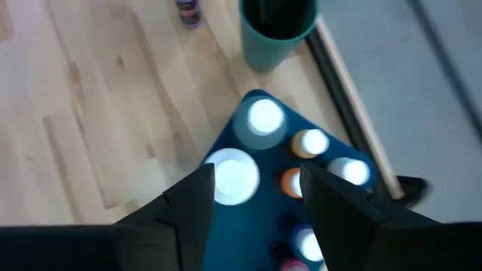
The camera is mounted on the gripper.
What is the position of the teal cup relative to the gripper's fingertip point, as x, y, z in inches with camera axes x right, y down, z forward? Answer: (1.4, -6.4, 7.8)
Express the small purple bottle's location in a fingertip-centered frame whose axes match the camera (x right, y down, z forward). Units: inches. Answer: (-3.0, -7.3, 9.5)
